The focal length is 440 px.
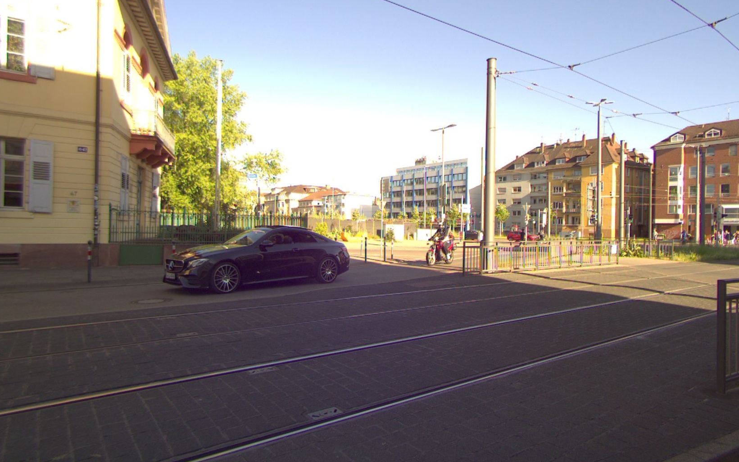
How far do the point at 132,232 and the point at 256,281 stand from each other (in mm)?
9300

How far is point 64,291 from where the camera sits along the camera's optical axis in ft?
30.2

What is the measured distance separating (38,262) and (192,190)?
178 feet

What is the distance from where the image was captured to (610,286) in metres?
10.4

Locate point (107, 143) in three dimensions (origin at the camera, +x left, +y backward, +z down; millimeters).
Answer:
(8323, -13894, -2658)

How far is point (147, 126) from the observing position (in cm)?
1971

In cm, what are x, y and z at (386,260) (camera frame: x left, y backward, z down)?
(-68, -1791, 113)

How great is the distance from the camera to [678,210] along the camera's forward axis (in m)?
80.4

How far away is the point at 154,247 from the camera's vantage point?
48.0 ft

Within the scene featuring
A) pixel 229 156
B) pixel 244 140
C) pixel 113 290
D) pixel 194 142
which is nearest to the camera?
pixel 113 290

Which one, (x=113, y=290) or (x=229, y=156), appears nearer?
(x=113, y=290)

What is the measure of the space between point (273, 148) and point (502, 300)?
5502 centimetres

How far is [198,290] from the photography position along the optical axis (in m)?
9.47

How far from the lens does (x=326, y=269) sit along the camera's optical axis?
37.9ft

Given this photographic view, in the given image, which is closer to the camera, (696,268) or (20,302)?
(20,302)

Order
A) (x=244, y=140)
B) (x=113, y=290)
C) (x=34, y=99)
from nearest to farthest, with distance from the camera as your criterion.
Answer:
(x=113, y=290)
(x=34, y=99)
(x=244, y=140)

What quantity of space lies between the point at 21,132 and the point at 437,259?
1414 cm

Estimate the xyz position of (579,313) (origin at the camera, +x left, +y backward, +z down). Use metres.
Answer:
(-3.39, -7.26, 1.27)

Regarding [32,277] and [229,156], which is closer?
[32,277]

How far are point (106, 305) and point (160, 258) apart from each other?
25.0 feet

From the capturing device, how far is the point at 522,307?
7.60 meters

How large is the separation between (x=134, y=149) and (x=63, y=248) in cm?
493

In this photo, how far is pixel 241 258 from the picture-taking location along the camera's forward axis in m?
9.69
